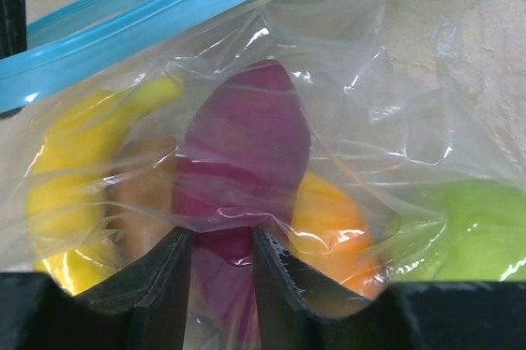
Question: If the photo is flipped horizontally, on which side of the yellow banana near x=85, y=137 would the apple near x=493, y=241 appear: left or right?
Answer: left

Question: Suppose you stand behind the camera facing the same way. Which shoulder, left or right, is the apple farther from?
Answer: left

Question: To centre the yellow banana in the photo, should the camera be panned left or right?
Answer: left

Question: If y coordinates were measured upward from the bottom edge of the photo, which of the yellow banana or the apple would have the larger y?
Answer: the yellow banana

